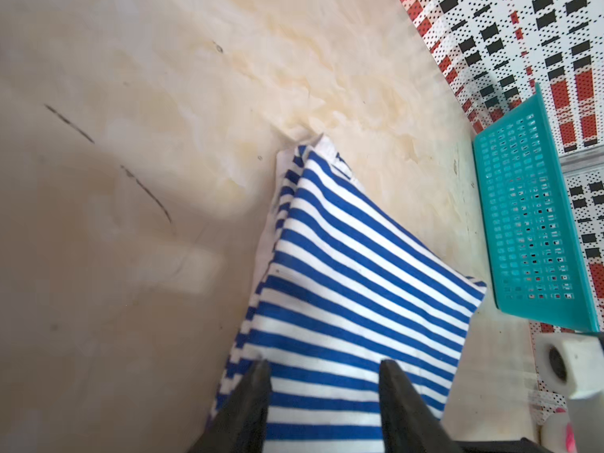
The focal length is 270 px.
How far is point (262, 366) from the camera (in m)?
0.094
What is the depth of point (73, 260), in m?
0.079
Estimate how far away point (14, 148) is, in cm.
7.5
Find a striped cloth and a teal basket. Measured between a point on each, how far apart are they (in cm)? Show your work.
Striped cloth: at (356, 298), depth: about 14.7 cm
Teal basket: at (532, 239), depth: about 37.3 cm
Gap across the image: about 27.5 cm
Depth gap = 37.3 - 14.7 = 22.6 cm
Distance = sqrt(gap across the image^2 + depth gap^2) = sqrt(27.5^2 + 22.6^2) = 35.6 cm
